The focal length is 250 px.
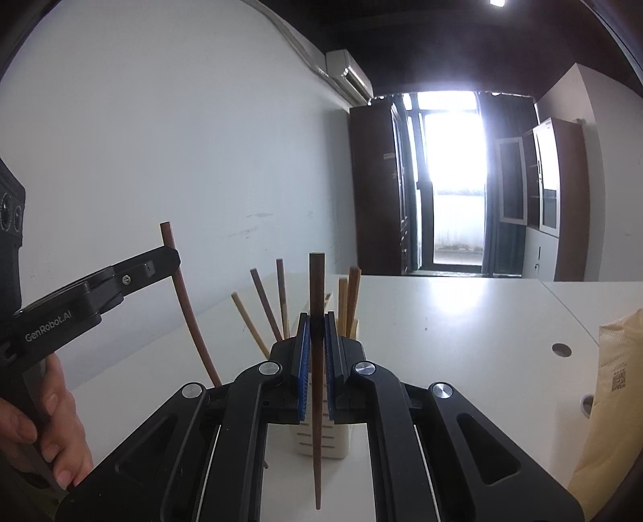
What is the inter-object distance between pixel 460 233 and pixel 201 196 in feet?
9.409

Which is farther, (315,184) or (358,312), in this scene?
(315,184)

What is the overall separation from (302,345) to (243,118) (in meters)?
1.084

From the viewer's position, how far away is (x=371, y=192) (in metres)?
2.074

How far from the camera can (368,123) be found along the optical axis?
1.901 metres

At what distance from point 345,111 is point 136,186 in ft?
6.508

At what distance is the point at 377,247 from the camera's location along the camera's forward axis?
2198 millimetres

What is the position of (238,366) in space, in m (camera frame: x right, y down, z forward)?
(-0.175, 0.213, 0.458)

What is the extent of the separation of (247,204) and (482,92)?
2.893m

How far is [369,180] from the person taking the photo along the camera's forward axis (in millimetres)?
2054

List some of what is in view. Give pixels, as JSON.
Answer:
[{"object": "darker chopstick", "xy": [316, 386]}]

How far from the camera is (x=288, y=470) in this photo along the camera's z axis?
230 mm

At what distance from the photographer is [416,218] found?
8.972ft

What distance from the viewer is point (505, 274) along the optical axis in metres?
2.301

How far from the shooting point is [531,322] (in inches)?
17.32

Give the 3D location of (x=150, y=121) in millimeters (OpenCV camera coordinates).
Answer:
(-524, -432, 517)

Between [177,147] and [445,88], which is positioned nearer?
[177,147]

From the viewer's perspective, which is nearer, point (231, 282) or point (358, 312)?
point (358, 312)
